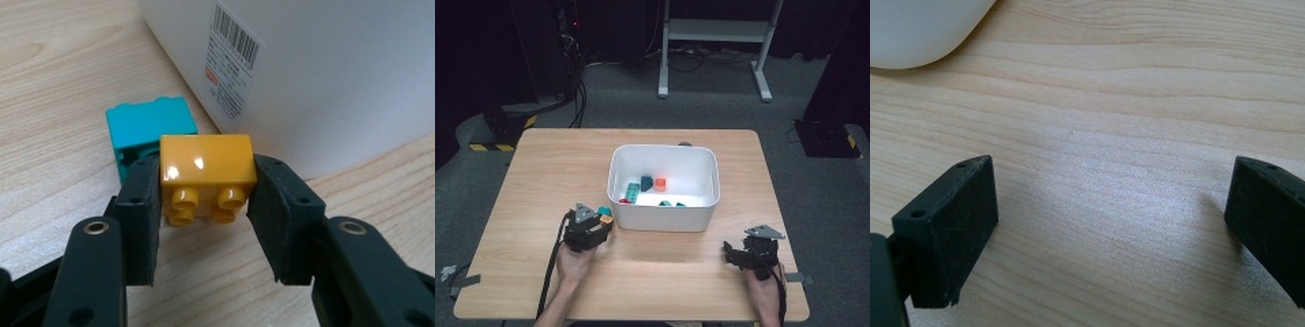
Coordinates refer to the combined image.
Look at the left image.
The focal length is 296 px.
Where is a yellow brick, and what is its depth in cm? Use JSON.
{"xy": [208, 169], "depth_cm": 8.6}
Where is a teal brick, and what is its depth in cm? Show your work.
Position in the image: (151, 126)
Edge pixels: (113, 145), (197, 126)
Span in pixels = √((197 − 113)² + (145 − 126)²) = 86 px
Actual span ≈ 3.0 cm
Distance from the camera = focal length × actual span ÷ span in pixels = 296 × 3.0 ÷ 86 = 10.3 cm
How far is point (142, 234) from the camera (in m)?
0.071
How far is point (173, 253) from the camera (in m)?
0.116
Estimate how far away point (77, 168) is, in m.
0.134
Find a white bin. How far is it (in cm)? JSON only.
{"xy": [331, 67], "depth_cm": 7.6}
